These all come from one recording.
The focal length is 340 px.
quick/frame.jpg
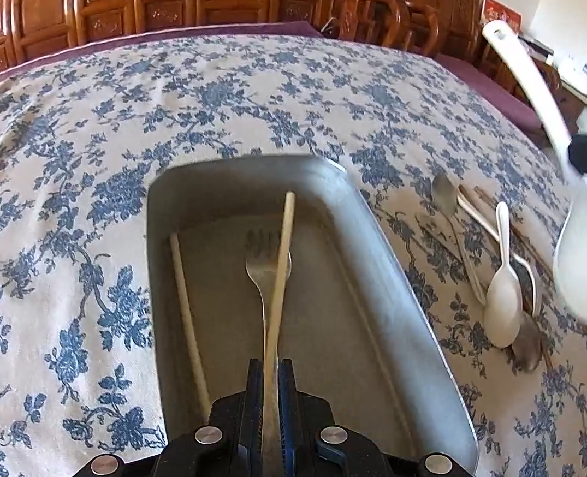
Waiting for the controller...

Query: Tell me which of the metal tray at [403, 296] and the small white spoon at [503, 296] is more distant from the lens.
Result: The small white spoon is farther.
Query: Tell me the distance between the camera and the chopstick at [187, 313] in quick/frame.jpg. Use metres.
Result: It's roughly 0.18 meters from the lens.
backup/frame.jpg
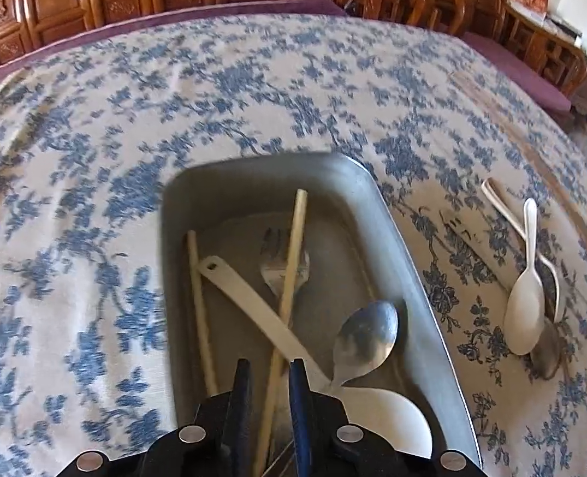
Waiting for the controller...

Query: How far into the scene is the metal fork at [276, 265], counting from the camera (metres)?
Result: Close to 0.19 meters.
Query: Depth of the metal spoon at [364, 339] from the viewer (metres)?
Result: I'd estimate 0.16 meters.
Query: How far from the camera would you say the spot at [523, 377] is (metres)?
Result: Roughly 0.18 meters.
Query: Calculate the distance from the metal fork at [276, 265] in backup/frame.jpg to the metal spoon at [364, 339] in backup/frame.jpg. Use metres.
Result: About 0.06 meters apart.
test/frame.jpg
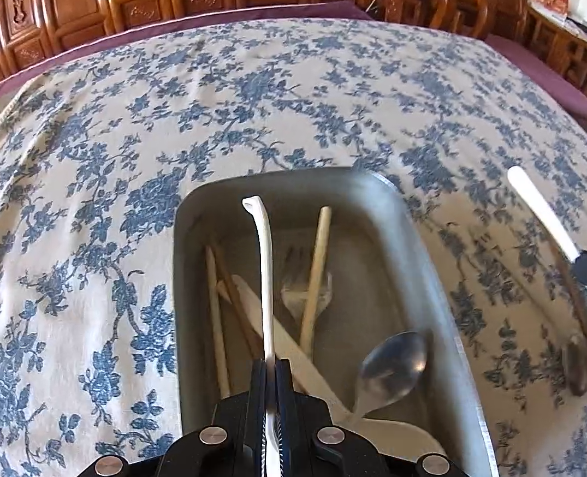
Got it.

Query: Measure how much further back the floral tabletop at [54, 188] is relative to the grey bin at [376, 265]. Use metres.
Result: About 0.05 meters.
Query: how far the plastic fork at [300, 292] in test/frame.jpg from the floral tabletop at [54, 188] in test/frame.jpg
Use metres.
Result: Around 0.26 meters, point to point.
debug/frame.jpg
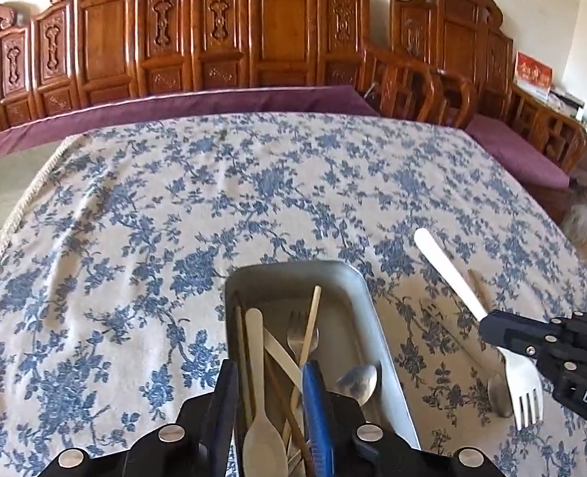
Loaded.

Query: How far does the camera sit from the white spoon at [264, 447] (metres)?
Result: I'd estimate 0.21 meters.
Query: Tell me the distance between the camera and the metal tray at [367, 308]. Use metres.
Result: Its depth is about 0.28 meters.
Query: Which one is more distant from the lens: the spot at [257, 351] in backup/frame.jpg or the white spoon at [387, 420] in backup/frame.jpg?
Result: The spot at [257, 351] in backup/frame.jpg, I'd say.
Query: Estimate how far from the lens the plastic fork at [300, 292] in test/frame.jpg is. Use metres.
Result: It's roughly 0.18 meters from the lens.
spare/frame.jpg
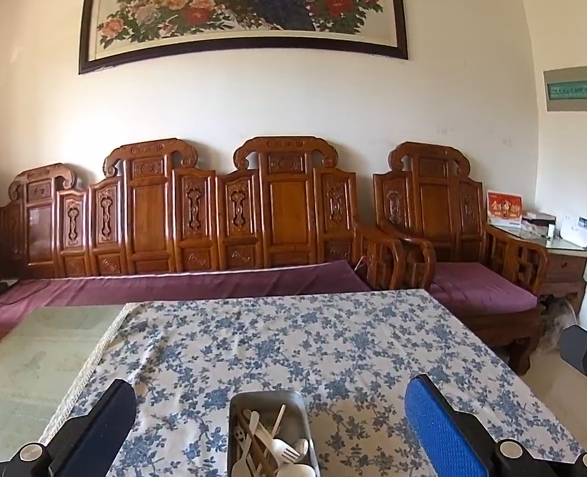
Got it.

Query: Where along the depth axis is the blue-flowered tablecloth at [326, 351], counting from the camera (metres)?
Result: The depth is 0.73 meters.
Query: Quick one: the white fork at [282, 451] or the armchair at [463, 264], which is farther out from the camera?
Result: The armchair, I'd say.
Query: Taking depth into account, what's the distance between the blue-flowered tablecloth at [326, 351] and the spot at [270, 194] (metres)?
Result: About 1.06 meters.
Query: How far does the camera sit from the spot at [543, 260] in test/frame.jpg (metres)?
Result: Around 0.23 meters.
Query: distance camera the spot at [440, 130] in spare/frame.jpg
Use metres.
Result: The camera is 1.74 meters from the spot at [440, 130] in spare/frame.jpg.
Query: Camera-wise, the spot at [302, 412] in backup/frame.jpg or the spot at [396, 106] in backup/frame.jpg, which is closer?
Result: The spot at [302, 412] in backup/frame.jpg, it seems.
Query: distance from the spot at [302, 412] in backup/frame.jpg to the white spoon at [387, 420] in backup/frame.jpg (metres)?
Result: It's about 0.09 meters.
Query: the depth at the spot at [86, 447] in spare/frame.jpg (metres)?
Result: 0.06 meters from the camera.
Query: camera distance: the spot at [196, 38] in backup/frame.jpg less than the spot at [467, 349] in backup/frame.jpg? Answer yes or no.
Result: no
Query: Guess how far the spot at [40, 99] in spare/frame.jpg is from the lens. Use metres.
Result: Maybe 1.44 meters.
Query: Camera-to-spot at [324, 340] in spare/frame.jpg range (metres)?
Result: Somewhere near 0.78 meters.
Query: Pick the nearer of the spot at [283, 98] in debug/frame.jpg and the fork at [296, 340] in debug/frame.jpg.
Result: The closer one is the fork at [296, 340] in debug/frame.jpg.
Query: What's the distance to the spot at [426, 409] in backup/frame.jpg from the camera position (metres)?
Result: Close to 0.15 meters.
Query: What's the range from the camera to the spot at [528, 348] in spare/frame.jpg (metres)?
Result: 1.27 meters.
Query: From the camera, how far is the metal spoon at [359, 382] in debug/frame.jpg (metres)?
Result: Maybe 0.24 meters.
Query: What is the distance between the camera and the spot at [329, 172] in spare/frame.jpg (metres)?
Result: I'd say 1.68 meters.
